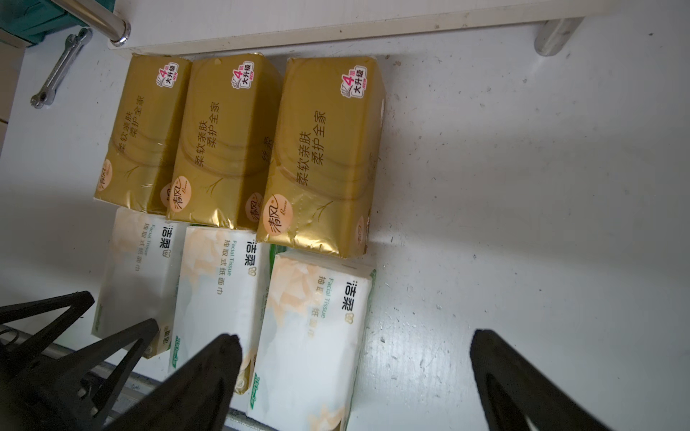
Question: If the end effector wanted to touch the end gold box @ (322, 172), how should it shift along each of its own axes? Report lengths in cm.
Answer: left 2.4, then up 2.7, then forward 12.3

Question: Report fingertip-to-white green-printed tissue pack @ (312, 328) range. Report lengths in cm.
Answer: 11.9

